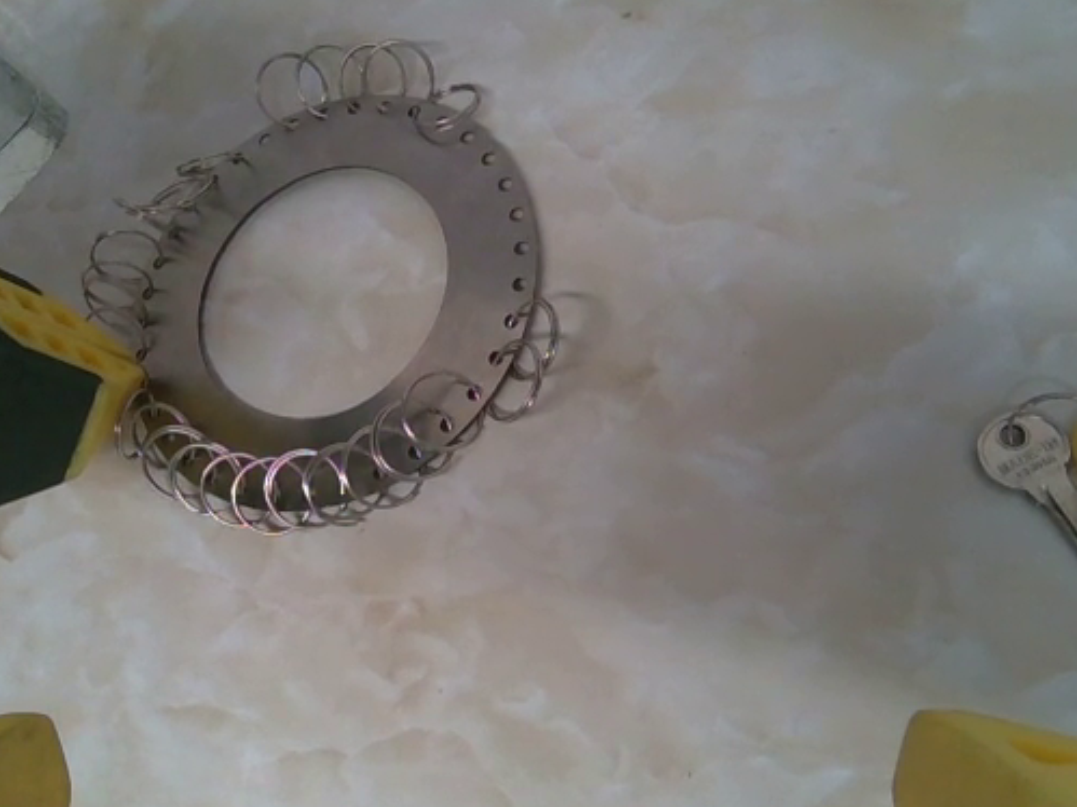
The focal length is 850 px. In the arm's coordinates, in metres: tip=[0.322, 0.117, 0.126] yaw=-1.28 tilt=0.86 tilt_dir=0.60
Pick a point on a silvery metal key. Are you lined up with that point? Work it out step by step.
Silvery metal key: at (1032, 462)
Where the gripper would land, going straight down: (644, 754)
Offset right in the image ≈ 0.091 m
Offset up in the image ≈ 0.059 m
Image right, in the arm's axes = (cos(yaw), sin(yaw)) = (cos(-1.28), sin(-1.28)) = (0.287, -0.958)
Image up, in the arm's axes = (-sin(yaw), cos(yaw)) = (0.958, 0.287)
Move = offset right · image right + offset up · image up = 0.091 · (0.287, -0.958) + 0.059 · (0.958, 0.287) = (0.083, -0.070) m
Goal = tip + move = (0.322, 0.117) + (0.083, -0.070) = (0.405, 0.047) m
Length of the move = √(0.083² + (-0.070)²) = 0.109 m
Lined up (within 0.02 m)? 0.109 ≥ 0.02, so no
